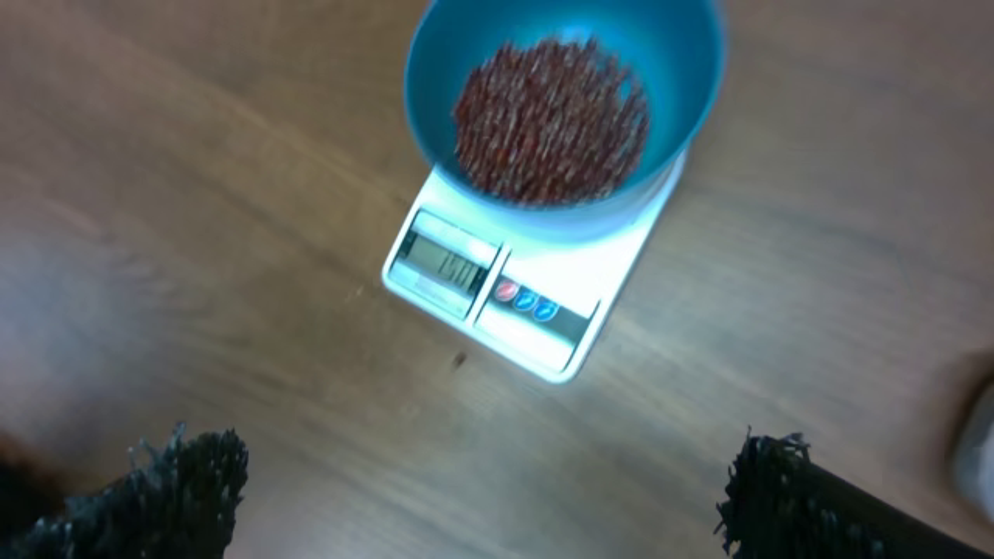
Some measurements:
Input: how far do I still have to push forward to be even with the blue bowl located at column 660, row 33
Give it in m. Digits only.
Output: 0.259
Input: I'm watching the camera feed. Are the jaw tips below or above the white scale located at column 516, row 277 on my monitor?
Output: below
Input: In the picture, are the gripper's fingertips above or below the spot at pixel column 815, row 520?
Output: above
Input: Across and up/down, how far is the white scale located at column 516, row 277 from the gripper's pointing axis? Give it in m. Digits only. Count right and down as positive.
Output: 0.014, 0.067
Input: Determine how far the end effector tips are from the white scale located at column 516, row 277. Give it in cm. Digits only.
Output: 24.2
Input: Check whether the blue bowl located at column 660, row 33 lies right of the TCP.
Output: yes
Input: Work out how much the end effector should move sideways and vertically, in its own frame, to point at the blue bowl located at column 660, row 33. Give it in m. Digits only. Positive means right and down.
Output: 0.097, -0.080
